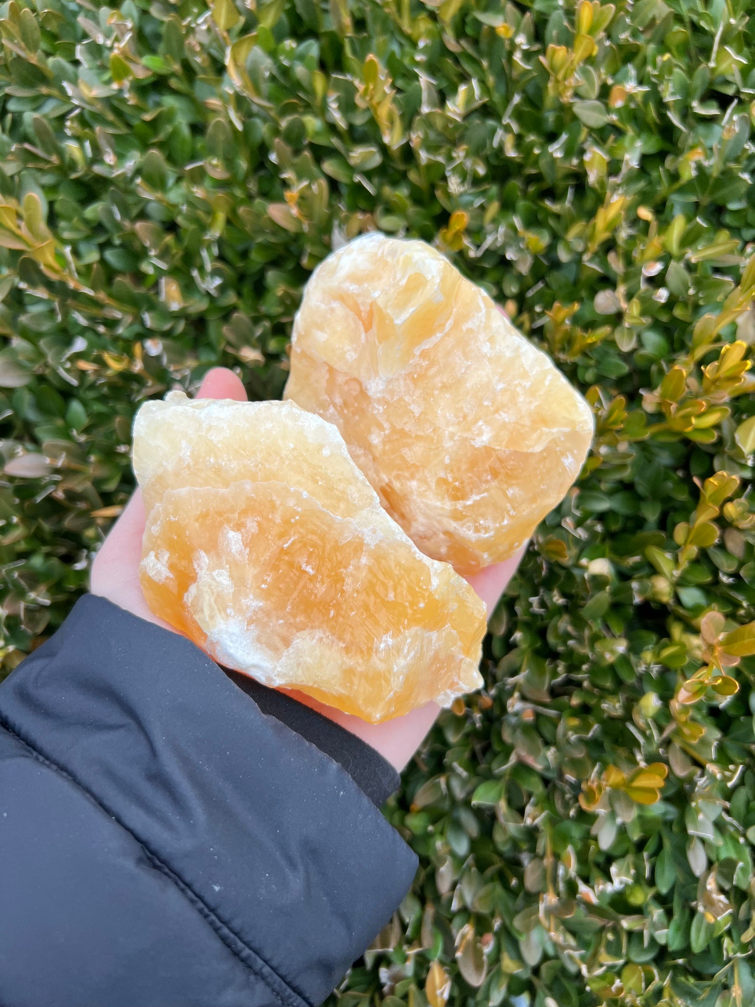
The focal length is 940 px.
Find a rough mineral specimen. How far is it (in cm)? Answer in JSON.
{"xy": [294, 559], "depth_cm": 22.3}
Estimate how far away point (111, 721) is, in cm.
21.3
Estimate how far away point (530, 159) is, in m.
0.261
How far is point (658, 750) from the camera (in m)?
0.253
